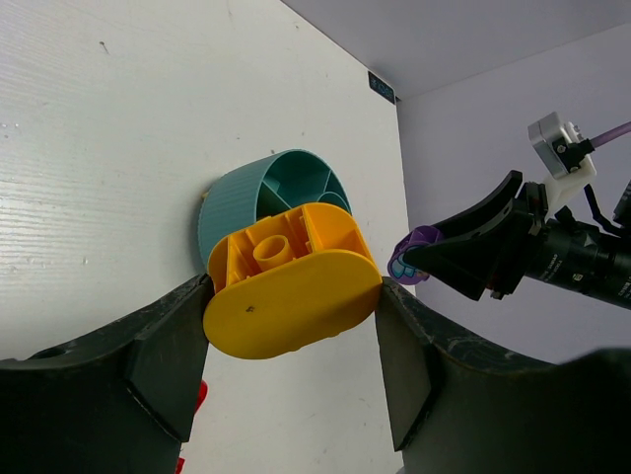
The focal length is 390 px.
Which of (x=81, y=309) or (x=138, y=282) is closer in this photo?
(x=81, y=309)

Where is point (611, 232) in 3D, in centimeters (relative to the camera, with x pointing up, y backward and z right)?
(0.7, -32.7, 25.9)

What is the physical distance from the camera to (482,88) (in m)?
0.753

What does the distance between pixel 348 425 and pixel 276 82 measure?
18.36 inches

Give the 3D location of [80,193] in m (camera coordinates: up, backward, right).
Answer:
(0.036, -0.290, -0.172)

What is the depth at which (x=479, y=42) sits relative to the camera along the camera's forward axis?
0.658 m

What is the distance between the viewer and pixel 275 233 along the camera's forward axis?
0.478ft

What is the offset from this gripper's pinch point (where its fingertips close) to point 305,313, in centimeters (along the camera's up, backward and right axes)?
(-0.8, 1.6, 0.4)

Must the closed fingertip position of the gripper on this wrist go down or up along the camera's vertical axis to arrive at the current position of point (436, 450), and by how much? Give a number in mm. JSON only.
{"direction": "down", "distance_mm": 26}

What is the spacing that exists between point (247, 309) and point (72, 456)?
0.227ft

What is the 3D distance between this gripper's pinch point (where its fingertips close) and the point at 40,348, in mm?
214

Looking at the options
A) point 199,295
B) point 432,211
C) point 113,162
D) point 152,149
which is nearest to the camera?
point 199,295

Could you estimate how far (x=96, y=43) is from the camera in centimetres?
31.1

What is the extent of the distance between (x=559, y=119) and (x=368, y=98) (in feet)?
1.456

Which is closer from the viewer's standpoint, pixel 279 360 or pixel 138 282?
pixel 138 282

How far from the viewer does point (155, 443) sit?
0.092m

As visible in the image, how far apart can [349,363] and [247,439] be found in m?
0.202

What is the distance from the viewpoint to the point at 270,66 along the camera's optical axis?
1.591 feet

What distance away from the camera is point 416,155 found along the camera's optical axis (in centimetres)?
82.9

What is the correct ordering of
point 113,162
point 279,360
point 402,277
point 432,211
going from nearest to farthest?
point 113,162, point 402,277, point 279,360, point 432,211

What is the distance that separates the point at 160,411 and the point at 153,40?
36.0cm

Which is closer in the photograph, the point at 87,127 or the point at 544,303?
the point at 87,127

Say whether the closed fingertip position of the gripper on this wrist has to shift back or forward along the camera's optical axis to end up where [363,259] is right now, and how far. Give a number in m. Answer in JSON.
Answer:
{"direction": "back", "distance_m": 0.024}

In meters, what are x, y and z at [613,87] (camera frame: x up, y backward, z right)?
(0.252, -0.630, 0.503)

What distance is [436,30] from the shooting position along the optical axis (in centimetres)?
61.6

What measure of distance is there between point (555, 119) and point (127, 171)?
1.127 ft

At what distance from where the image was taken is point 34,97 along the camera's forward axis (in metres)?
0.272
